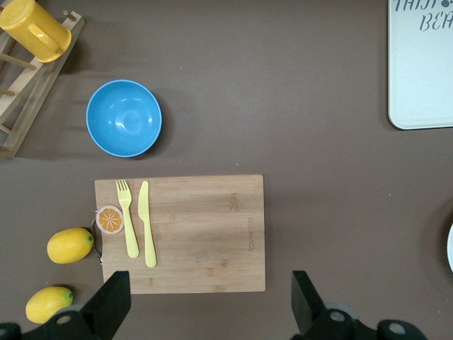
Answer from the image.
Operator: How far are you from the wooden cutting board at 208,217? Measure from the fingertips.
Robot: 37.6 cm
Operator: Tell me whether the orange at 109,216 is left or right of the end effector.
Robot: left
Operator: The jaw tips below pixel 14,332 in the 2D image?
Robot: no
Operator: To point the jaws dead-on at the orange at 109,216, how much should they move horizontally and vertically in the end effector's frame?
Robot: left by 22.6 cm, down by 5.6 cm
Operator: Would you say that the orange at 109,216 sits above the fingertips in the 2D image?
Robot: yes
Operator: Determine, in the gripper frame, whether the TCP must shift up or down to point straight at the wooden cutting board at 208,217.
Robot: down
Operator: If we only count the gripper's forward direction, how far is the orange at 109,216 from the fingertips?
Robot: 37.0 cm
